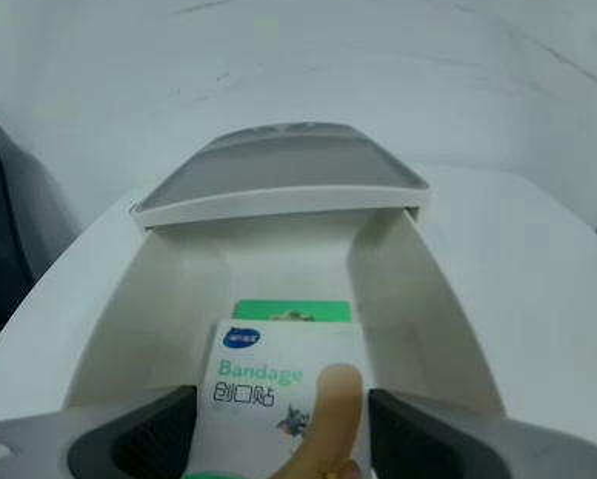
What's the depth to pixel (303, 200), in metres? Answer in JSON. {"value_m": 0.139}
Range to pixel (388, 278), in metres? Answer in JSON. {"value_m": 0.152}
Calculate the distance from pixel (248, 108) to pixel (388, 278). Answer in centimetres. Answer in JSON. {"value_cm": 39.2}
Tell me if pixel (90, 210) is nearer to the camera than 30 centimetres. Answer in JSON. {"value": false}
